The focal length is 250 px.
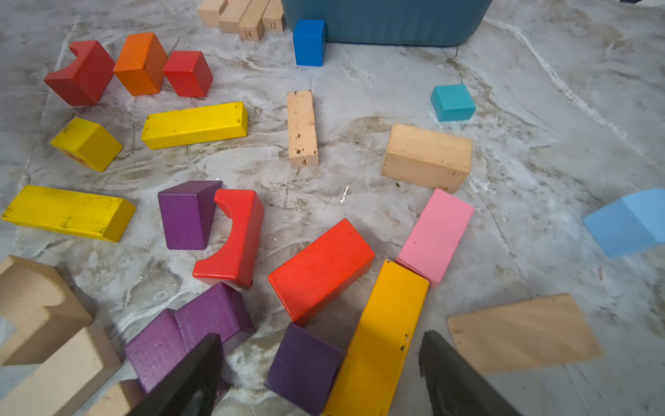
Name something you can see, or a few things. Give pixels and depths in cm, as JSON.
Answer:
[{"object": "purple cube", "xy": [303, 367], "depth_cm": 12.5}, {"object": "orange-yellow bar", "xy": [379, 337], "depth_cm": 14.4}]

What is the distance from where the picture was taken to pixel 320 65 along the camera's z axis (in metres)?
0.270

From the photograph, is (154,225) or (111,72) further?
(111,72)

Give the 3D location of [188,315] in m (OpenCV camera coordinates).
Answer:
(-0.080, 0.055, 0.136)

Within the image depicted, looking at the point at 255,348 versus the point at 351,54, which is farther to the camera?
the point at 351,54

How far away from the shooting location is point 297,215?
19.4cm

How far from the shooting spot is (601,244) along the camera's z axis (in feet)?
0.590

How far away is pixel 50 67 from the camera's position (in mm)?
282

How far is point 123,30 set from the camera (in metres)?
0.313

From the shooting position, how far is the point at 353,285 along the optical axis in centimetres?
17.0

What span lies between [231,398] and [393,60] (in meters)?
0.312

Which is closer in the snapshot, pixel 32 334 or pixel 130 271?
pixel 32 334

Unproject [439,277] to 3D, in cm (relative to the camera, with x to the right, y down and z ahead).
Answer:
(6.6, 4.0, 15.8)

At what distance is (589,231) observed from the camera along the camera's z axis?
0.186 m

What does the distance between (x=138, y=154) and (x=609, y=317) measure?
371 mm

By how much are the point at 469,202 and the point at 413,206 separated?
1.73 inches

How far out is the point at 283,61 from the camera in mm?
276

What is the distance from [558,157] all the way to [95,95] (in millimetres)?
446
